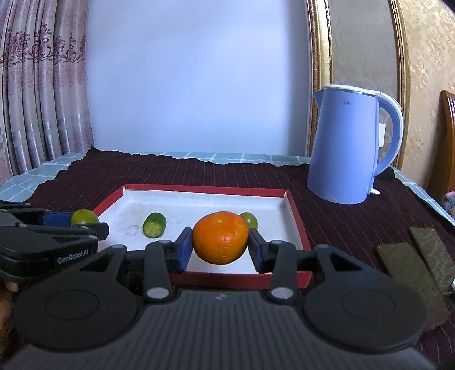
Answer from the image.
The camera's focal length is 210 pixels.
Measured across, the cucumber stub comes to 33 millimeters.
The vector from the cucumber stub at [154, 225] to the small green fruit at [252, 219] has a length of 142 millimeters.
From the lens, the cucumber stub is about 297 millimeters away.
